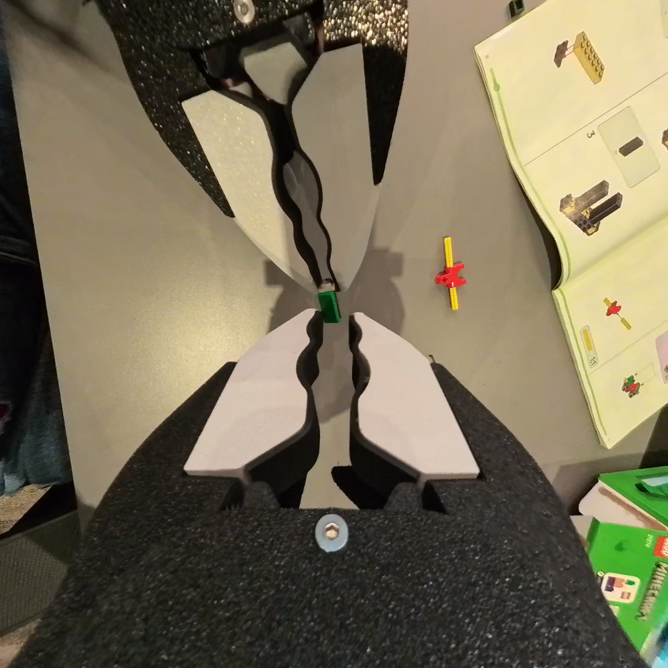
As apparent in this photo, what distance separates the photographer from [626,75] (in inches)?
8.41

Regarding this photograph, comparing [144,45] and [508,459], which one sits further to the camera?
[144,45]

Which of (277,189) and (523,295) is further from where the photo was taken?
(523,295)

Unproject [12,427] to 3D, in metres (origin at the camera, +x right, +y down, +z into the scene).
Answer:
(-0.262, 0.077, 0.232)

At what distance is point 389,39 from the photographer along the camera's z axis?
87 mm

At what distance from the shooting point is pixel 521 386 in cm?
26.8

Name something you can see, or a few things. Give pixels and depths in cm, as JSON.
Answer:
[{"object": "green box", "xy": [638, 547], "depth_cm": 25.1}, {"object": "open instruction booklet", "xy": [583, 217], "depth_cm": 21.9}]

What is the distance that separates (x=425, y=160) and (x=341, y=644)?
240mm

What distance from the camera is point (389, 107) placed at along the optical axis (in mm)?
97

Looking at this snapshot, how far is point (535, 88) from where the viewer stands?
0.204m

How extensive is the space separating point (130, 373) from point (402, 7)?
230 mm

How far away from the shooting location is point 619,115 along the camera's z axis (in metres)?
0.217

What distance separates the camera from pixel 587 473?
0.316 metres

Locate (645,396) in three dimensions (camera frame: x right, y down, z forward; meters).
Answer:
(0.332, 0.067, 0.301)

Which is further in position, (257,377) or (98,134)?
(98,134)

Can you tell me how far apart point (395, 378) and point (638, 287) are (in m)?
0.322

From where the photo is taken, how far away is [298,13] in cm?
8.4

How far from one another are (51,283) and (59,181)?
0.059m
